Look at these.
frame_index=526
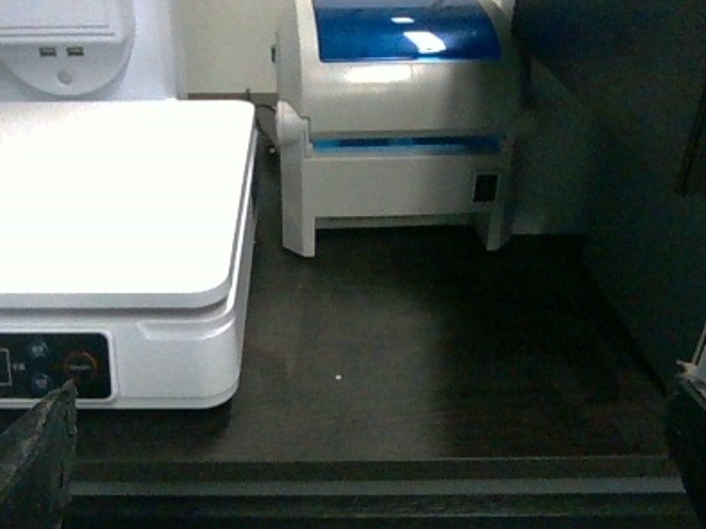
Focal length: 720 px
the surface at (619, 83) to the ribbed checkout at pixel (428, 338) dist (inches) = 7.8
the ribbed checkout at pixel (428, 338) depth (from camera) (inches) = 18.2
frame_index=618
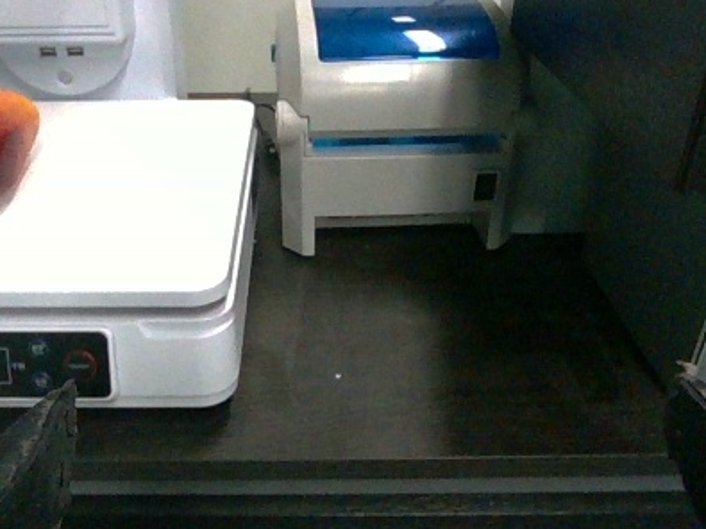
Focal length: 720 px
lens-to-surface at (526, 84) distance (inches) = 19.5
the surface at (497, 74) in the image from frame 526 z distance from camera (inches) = 19.2
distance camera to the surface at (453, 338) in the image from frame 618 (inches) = 18.3
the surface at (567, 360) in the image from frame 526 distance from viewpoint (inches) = 17.6
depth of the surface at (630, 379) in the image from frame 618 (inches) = 17.1
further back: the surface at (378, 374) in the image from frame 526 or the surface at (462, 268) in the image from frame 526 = surface at (462, 268) in the image from frame 526
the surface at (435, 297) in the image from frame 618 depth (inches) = 19.8
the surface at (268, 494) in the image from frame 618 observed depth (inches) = 15.0
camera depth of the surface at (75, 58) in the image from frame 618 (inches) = 24.0
